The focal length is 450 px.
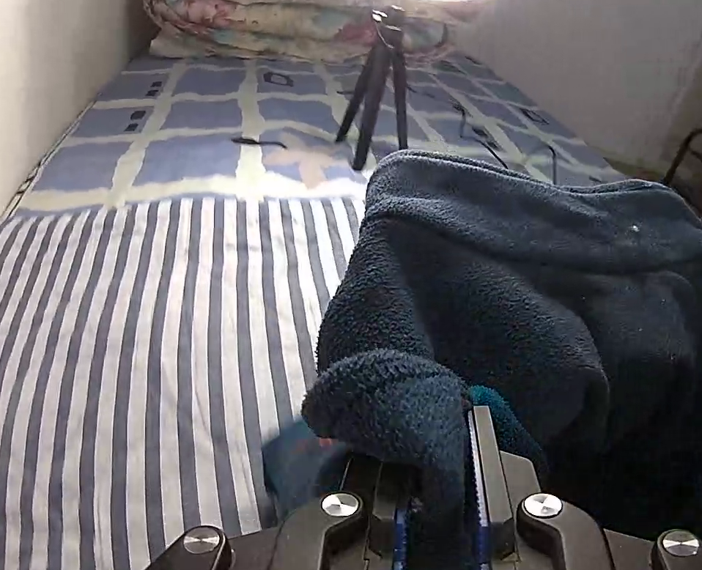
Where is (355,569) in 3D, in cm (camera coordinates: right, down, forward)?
(-0.1, 4.7, 6.4)

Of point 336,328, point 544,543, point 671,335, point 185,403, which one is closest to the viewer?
point 544,543

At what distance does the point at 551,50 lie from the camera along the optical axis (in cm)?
141.8

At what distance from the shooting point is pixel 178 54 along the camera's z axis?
0.782m

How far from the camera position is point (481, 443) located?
90mm

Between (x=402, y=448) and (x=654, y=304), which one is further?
(x=654, y=304)

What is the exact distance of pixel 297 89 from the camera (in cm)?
71.5

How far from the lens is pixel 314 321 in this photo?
31.5 cm

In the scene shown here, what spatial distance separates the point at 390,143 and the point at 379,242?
18.97 inches

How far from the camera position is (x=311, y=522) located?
2.81 inches

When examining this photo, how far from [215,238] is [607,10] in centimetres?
175.8

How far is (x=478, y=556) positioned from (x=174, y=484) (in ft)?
0.650

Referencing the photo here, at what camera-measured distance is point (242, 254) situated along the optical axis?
0.356m

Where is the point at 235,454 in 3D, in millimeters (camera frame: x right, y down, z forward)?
(-67, 92, 231)

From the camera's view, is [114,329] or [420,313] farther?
[114,329]

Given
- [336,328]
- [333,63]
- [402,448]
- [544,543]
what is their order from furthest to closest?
[333,63] > [336,328] > [402,448] > [544,543]

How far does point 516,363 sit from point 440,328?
0.087ft

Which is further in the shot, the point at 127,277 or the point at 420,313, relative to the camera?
the point at 127,277

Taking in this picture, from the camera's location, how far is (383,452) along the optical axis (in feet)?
0.285

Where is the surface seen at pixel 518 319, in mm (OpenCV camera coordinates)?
(53, 11, 135)

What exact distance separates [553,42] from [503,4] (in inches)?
10.60

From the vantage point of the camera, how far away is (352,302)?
0.124 metres

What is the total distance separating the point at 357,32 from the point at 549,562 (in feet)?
3.272
